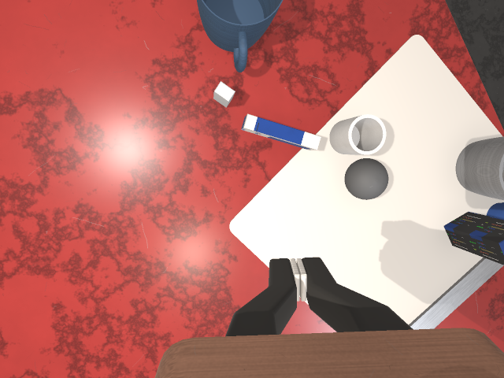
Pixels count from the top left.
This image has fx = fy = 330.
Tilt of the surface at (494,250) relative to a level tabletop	90 deg
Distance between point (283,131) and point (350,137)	81 mm
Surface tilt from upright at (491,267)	90 deg
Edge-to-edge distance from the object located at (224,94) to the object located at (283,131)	27 mm
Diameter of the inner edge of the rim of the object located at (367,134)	41 mm
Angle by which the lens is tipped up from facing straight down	10 deg
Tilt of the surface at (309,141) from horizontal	0 deg
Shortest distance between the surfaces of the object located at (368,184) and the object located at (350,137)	8 mm
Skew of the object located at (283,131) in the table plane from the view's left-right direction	16 deg
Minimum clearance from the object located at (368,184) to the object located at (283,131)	54 mm
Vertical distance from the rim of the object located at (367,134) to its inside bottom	63 mm
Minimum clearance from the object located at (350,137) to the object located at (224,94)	144 mm
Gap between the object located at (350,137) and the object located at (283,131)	24 mm
